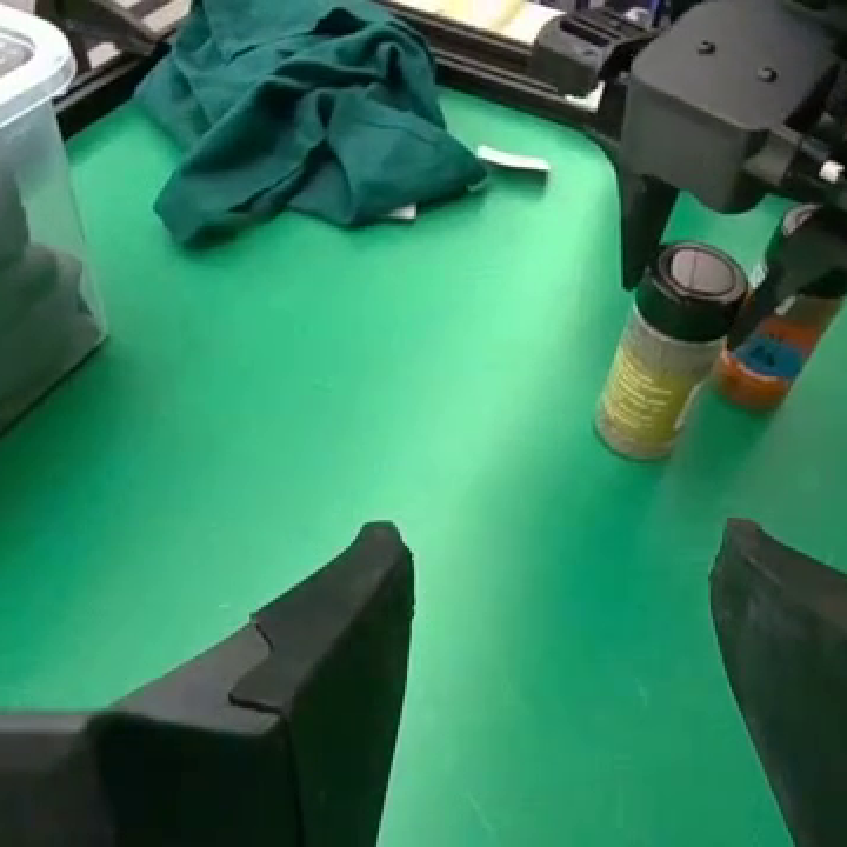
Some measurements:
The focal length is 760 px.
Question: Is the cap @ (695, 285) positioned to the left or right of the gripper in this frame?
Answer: Right

